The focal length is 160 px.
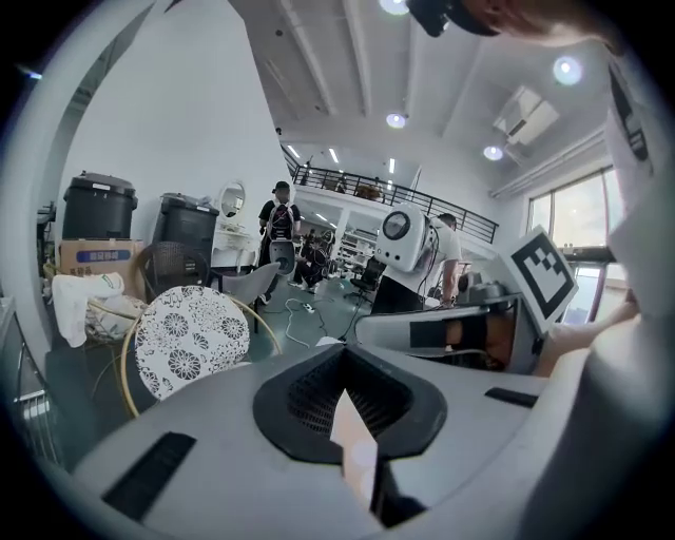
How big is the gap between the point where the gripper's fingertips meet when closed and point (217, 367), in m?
0.581

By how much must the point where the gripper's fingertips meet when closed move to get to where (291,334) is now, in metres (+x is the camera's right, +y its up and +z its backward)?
(-0.526, -0.668, -1.497)

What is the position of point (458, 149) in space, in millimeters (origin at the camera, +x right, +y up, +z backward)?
(3982, 4004, -3891)

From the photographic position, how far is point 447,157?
163.15 inches

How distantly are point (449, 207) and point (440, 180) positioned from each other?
967 mm

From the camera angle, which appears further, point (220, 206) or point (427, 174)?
point (427, 174)

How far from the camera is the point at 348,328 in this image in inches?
85.84

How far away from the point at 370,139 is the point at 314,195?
2783mm

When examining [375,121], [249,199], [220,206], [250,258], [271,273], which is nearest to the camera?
[271,273]

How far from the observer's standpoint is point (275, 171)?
109.58 inches

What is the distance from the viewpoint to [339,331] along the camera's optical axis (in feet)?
6.603

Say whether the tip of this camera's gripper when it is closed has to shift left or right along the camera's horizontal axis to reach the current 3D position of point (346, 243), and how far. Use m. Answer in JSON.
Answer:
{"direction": "right", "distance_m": 0.223}

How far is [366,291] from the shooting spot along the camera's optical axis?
338.7 cm

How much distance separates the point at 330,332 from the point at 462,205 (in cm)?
581.3

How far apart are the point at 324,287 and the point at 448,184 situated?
17.387ft

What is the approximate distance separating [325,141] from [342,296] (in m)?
5.396

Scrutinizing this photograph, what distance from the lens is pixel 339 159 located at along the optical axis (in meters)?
5.226

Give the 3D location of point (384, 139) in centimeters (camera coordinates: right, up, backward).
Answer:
(150.3, 433.3, -443.7)

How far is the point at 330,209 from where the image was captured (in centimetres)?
556.1

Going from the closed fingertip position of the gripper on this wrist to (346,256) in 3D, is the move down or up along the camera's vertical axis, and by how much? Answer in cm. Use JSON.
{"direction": "up", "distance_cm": 43.1}

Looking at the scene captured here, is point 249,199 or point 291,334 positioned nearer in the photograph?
point 291,334

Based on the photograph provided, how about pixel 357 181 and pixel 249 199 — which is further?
pixel 357 181

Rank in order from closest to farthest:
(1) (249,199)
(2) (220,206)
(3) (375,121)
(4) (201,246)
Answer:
(4) (201,246)
(2) (220,206)
(1) (249,199)
(3) (375,121)

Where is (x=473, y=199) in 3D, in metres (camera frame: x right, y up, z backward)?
(4.604, 2.361, -4.336)

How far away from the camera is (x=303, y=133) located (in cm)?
480.8

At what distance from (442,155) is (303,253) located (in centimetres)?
554.7

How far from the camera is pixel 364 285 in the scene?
3352 mm
